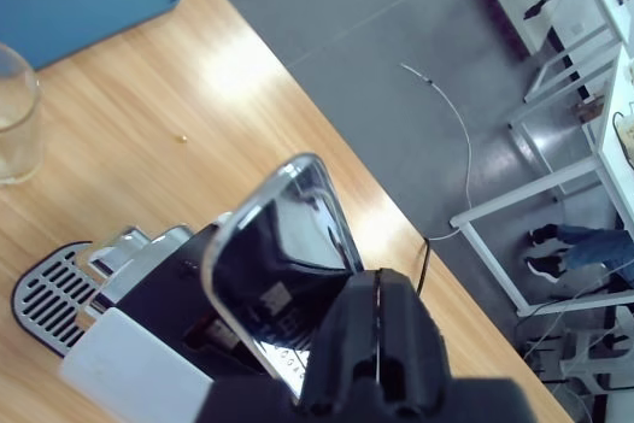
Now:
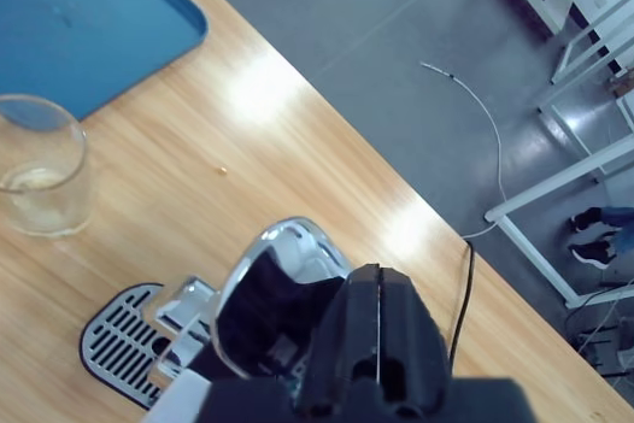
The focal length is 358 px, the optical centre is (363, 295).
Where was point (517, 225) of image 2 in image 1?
[479, 234]
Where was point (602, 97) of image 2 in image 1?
[569, 120]
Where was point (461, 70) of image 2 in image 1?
[438, 77]
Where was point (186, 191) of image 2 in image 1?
[141, 154]
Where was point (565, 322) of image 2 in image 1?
[515, 329]
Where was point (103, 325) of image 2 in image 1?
[38, 279]
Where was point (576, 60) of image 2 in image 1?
[549, 82]
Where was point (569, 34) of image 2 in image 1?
[545, 56]
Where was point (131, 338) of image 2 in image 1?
[68, 295]
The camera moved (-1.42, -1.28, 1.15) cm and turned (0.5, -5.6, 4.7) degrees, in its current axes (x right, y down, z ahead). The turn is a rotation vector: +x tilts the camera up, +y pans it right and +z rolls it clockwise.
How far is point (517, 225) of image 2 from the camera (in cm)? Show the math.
Match in image 1: (479, 234)
Lens distortion: small
Corrected for the turn = (479, 234) rotated by (-0.5, 5.6, -4.7) degrees = (513, 224)
Shift in x = 513 - 517 = -4 px, too small to triangulate
Estimated depth ≈ 197.5 cm
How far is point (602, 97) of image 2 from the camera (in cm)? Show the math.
Match in image 1: (569, 120)
Lens distortion: small
Corrected for the turn = (569, 120) rotated by (-0.5, 5.6, -4.7) degrees = (601, 94)
Shift in y = 94 - 97 = -3 px, too small to triangulate
Estimated depth ≈ 309.6 cm
